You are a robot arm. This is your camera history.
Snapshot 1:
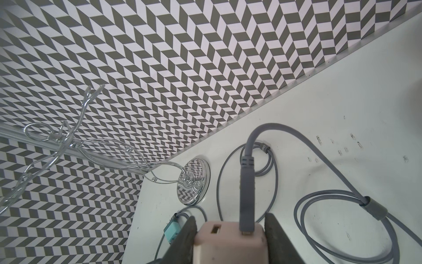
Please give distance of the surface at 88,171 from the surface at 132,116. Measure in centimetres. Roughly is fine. approx. 38 cm
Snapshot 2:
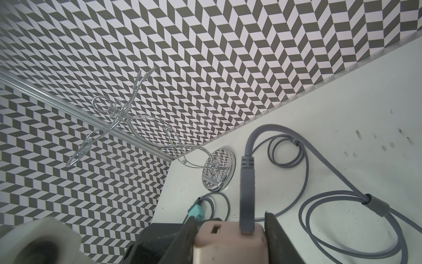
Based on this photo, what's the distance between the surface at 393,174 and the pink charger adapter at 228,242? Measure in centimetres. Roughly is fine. approx. 30 cm
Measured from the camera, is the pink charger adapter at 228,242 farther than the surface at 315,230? no
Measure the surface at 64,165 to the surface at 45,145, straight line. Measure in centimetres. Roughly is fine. approx. 9 cm
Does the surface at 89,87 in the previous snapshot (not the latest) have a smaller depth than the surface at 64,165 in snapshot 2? yes
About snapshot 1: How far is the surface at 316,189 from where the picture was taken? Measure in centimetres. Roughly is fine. approx. 27 cm
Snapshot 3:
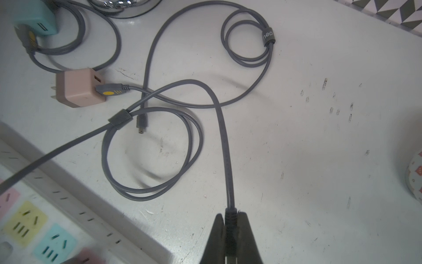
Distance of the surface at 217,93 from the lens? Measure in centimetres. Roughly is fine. approx. 24 cm
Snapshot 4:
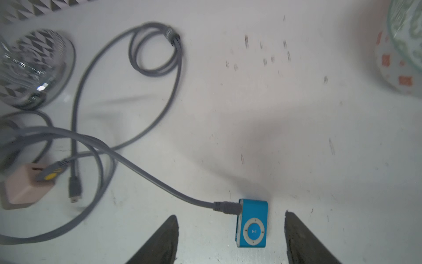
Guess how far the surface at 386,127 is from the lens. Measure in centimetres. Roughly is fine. approx. 16 cm
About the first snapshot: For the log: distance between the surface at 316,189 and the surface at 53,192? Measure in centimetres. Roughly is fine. approx. 85 cm
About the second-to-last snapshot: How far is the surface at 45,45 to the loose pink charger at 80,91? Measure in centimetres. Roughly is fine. approx. 13 cm
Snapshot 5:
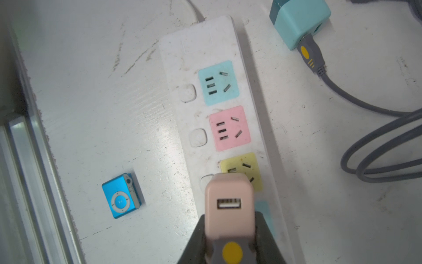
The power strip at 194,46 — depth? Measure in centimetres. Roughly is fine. approx. 14 cm
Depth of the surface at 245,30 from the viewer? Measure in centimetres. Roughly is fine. approx. 18 cm
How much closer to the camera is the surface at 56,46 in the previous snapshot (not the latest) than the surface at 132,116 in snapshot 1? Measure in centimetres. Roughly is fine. 23 cm
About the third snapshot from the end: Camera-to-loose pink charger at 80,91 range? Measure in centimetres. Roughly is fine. approx. 20 cm
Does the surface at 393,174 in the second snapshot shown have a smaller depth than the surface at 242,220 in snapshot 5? no
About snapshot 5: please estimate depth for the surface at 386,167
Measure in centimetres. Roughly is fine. approx. 15 cm
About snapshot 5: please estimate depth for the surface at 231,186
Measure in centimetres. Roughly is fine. approx. 7 cm
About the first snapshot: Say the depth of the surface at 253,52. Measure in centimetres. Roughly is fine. approx. 34 cm
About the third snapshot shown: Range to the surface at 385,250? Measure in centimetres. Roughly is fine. approx. 20 cm
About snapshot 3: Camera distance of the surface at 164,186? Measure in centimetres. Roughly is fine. approx. 19 cm
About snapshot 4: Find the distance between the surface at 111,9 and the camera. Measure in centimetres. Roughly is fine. approx. 29 cm
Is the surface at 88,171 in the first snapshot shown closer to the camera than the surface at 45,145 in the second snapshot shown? no
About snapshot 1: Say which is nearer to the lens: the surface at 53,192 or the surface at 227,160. the surface at 227,160
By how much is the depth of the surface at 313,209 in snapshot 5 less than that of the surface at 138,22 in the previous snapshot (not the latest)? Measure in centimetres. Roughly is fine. 11 cm
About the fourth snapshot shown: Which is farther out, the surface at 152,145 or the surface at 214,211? the surface at 152,145
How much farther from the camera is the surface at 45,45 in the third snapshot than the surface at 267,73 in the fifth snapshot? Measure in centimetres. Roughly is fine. 7 cm
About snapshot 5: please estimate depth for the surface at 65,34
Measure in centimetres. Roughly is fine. approx. 19 cm
